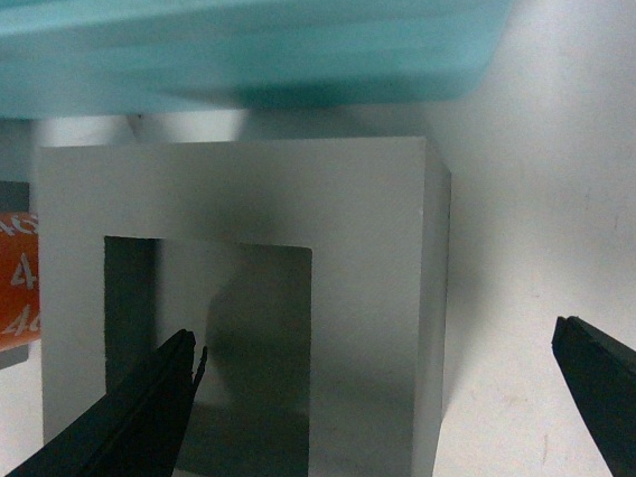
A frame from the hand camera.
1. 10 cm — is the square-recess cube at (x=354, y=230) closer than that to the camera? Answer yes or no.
yes
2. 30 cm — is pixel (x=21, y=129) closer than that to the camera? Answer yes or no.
yes
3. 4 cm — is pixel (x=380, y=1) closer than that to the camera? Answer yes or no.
no
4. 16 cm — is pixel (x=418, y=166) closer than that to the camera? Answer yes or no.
yes
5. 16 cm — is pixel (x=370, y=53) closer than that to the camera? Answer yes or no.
yes
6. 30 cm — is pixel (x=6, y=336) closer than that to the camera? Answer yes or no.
yes
